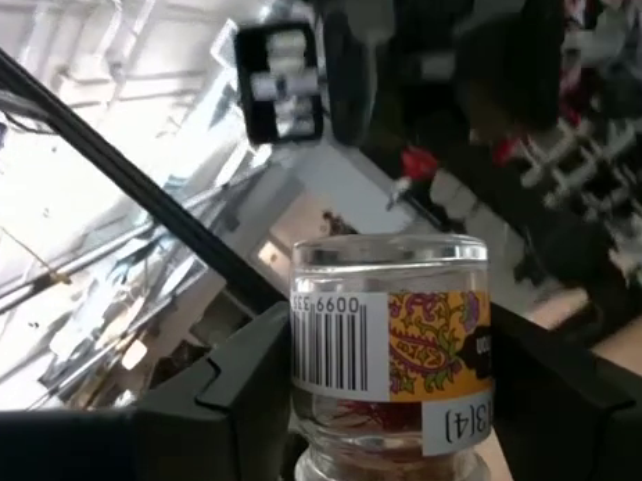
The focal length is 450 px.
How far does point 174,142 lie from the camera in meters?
4.348

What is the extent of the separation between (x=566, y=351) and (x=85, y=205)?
4.289 m

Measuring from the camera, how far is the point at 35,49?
103.86 inches

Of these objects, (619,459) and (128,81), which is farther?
(128,81)

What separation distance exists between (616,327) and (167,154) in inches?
170.44

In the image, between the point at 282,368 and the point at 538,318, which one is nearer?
the point at 282,368

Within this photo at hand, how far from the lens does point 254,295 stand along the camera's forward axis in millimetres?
706

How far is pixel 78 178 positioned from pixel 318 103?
383.7cm

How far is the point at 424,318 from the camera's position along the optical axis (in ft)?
0.261

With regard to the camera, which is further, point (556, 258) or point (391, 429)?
point (556, 258)

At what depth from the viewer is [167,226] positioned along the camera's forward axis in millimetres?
714

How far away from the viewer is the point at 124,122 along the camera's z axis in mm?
3760

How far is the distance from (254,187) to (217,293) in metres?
1.284

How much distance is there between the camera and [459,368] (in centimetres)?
8.0

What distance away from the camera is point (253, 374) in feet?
0.225

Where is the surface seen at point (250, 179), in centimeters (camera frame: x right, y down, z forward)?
(-81.9, -70.9, 527.9)

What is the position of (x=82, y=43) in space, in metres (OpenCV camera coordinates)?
(-1.509, -1.247, 2.892)
